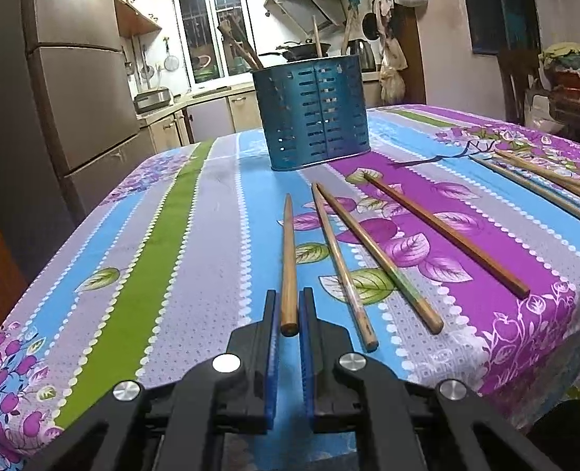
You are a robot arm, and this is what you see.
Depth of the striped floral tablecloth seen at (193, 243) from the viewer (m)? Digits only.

0.287

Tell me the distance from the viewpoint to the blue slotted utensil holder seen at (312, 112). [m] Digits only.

0.400

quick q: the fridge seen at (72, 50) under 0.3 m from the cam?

no

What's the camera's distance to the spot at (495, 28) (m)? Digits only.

1.334

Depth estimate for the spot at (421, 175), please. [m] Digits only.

0.333

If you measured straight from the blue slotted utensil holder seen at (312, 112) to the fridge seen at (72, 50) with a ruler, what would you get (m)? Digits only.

0.785

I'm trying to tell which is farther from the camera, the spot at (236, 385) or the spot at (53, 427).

spot at (53, 427)

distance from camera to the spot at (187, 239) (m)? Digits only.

0.294

